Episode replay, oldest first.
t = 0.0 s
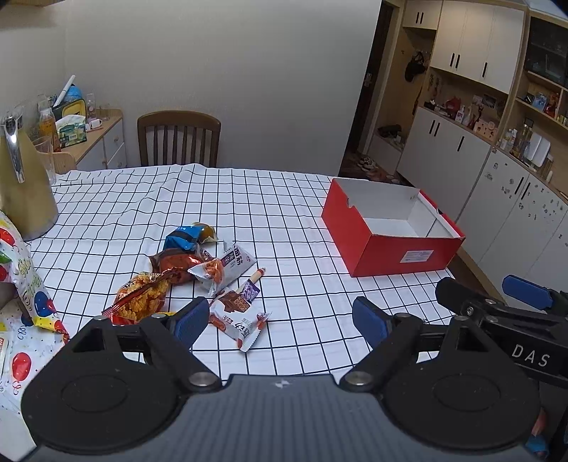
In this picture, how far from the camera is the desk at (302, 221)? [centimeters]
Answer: 61.6
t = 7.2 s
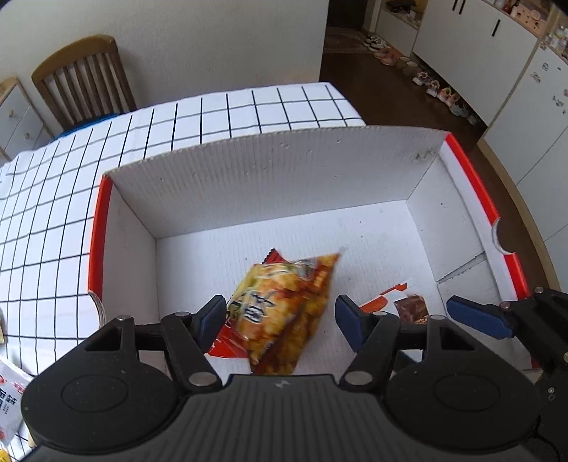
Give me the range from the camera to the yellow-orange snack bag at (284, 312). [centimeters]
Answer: 13.7
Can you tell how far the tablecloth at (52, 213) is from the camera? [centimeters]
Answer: 25.5
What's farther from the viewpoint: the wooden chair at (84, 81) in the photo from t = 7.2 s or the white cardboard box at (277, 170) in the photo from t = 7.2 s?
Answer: wooden chair
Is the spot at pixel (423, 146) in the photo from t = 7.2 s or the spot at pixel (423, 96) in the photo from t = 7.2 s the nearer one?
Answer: spot at pixel (423, 146) in the photo from t = 7.2 s
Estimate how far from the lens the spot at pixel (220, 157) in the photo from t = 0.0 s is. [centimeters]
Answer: 137.6
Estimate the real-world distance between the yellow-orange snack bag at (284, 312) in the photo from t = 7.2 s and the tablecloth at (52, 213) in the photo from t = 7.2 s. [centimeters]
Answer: 33.5
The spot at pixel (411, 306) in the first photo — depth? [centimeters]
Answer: 45.5
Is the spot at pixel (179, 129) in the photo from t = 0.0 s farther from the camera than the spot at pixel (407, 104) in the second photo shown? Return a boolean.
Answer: false
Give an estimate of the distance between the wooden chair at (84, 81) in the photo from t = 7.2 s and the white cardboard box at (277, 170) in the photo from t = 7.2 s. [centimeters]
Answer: 104.3
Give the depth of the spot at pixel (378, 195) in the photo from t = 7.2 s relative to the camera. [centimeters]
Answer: 25.3
